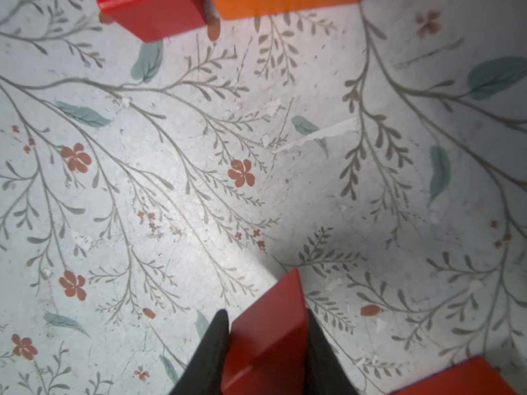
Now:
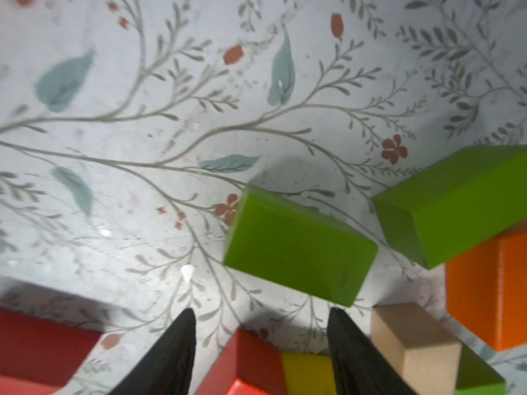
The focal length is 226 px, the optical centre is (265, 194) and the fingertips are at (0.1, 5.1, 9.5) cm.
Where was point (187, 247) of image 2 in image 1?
[490, 266]
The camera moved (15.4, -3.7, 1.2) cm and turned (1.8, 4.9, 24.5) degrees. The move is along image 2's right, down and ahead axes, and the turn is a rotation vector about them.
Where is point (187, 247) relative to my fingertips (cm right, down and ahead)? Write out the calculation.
Match in image 1: (490, 266)
Lens distortion: small
Corrected for the turn = (490, 266) rotated by (-1.8, -4.9, -24.5) degrees = (465, 179)
Disparity in x = 465 - 187 = 278 px
Pixels from centre = 465 - 265 = 200 px
Depth = (focal length · move right - pixels from centre · move ahead) / disparity = (226 · 15.4 - 200 · 1.2) / 278 = (3480.4 - 240) / 278 = 3240.4 / 278 = 11.7 cm
Right of the camera = (x - centre x) · depth / focal length = (187 - 265) · 11.7 / 226 = -4.0 cm
Down from the camera = (y - centre y) · depth / focal length = (247 - 194) · 11.7 / 226 = 2.7 cm
From the fingertips = (right, down, depth) - fingertips = (-4.0, 2.7, 11.7) - (0.1, 5.1, 9.5) = (-4.1, -2.4, 2.2) cm
Is that point where the fingertips would close? no
